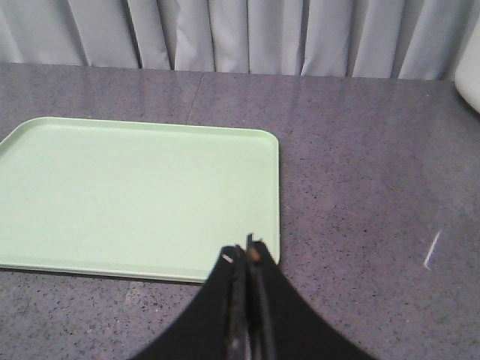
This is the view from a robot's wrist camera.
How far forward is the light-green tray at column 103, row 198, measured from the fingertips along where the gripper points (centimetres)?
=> Estimated 29.4 centimeters.
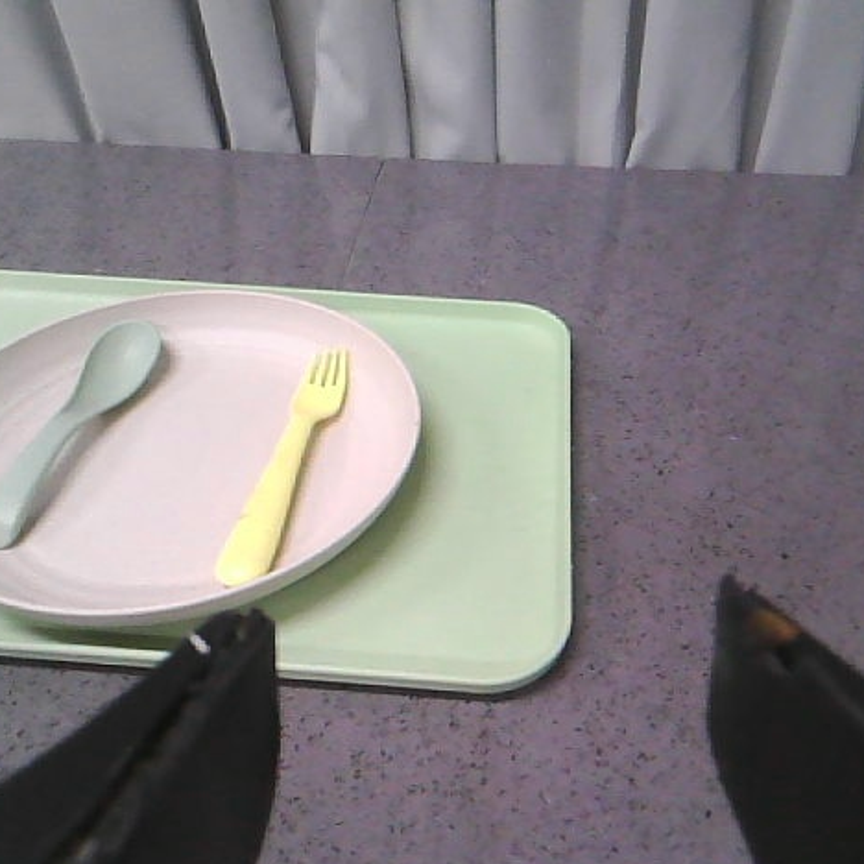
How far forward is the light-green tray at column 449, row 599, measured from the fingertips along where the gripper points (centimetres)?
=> Estimated 22.7 centimeters.
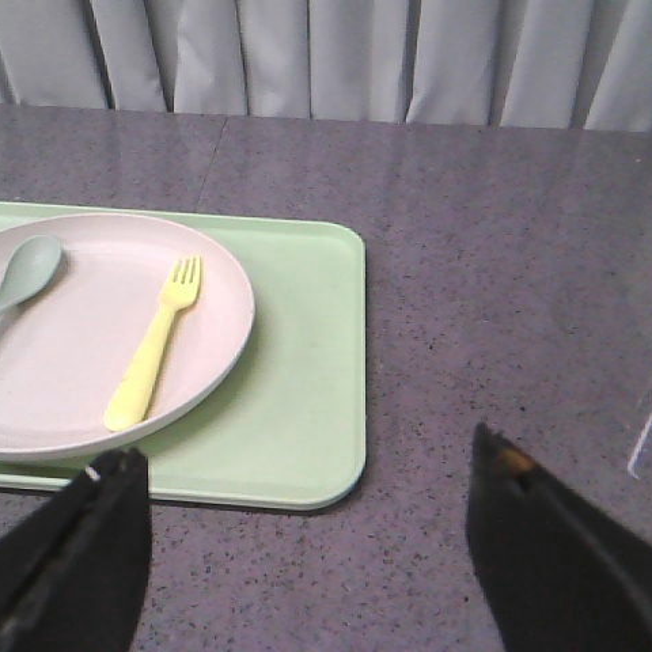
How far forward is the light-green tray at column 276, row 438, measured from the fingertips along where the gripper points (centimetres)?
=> Estimated 22.8 centimeters.
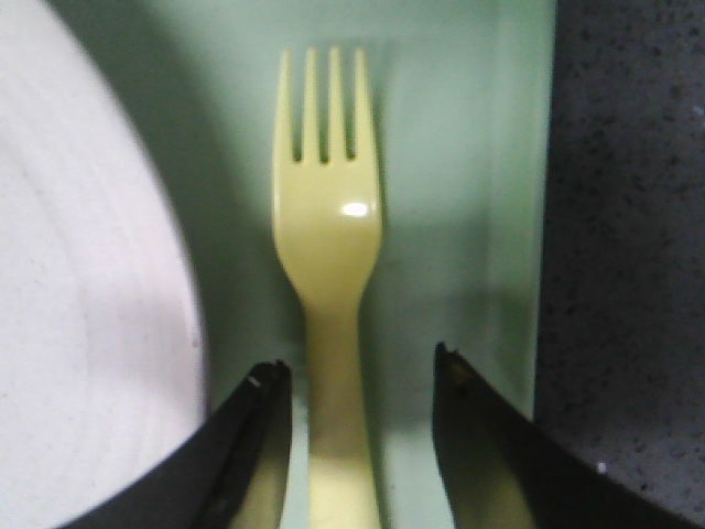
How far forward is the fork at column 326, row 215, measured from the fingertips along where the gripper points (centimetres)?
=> Estimated 2.6 centimeters.
